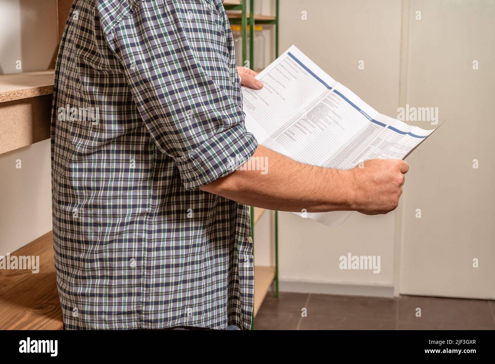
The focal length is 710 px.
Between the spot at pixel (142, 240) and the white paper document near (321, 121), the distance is 0.37 metres.
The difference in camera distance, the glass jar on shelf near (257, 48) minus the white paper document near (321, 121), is 0.92 metres.
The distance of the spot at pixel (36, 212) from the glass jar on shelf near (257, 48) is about 0.94 metres.
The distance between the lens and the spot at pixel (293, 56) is 1.27 metres.
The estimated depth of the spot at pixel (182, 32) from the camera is 1.00 metres.
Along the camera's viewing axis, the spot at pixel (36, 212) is 1.44 metres out.
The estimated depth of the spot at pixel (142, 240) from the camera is 1.08 metres.
